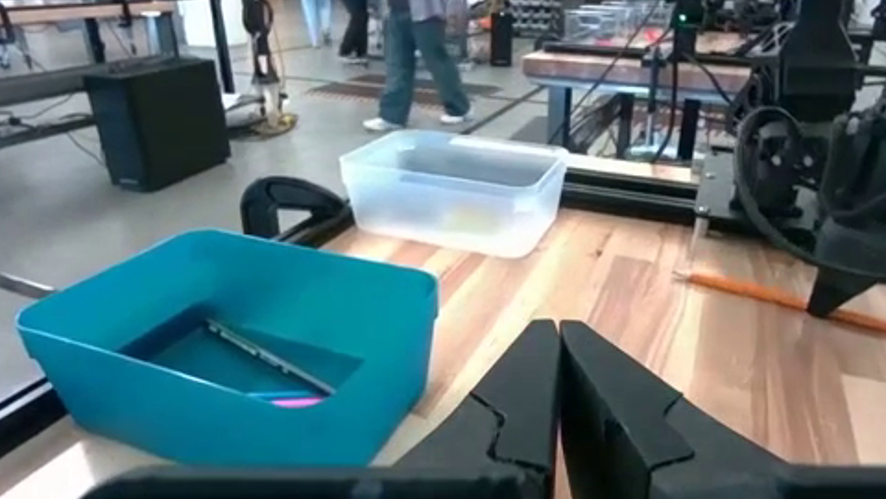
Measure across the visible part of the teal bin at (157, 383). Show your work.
Actual size ~ 20.5 cm
Edge pixels: (23, 311), (421, 390)
Apparent size = sqrt((421 - 23)**2 + (390 - 311)**2) = 406 px
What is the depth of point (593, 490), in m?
0.078
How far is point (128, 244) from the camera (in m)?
2.453
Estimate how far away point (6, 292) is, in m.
2.104
